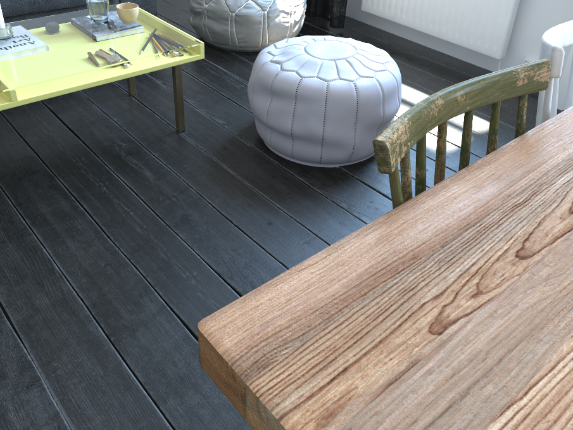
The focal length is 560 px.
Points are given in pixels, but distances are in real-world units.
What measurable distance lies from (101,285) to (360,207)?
883mm

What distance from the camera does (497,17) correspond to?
108 inches

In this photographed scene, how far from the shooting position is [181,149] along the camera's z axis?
2.22 m

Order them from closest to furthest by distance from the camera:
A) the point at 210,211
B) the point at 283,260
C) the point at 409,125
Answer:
the point at 409,125
the point at 283,260
the point at 210,211

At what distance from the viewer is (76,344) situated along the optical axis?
1.46 m

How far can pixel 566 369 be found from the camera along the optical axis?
1.89 ft

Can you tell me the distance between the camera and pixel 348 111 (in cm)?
196

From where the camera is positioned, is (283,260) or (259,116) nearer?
(283,260)

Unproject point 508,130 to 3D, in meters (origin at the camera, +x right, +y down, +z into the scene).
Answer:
(0.99, -0.38, 2.45)

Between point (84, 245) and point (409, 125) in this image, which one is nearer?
point (409, 125)

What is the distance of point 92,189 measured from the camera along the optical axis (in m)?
1.98

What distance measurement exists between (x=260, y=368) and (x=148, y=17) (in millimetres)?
11552

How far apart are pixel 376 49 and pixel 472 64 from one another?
108 centimetres

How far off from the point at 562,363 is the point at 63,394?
1.14 m

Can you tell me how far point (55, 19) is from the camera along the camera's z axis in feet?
36.5

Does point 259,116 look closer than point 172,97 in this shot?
Yes

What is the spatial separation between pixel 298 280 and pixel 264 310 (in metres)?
0.06

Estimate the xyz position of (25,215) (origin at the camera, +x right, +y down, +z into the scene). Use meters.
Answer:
(-0.85, 0.00, 1.85)

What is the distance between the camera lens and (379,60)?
212cm

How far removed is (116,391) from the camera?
1364 millimetres

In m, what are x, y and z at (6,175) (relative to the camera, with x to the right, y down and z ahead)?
(-1.01, -0.15, 2.03)

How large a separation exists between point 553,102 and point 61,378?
4.31ft

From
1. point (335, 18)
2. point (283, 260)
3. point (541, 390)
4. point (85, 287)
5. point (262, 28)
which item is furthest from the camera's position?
point (335, 18)
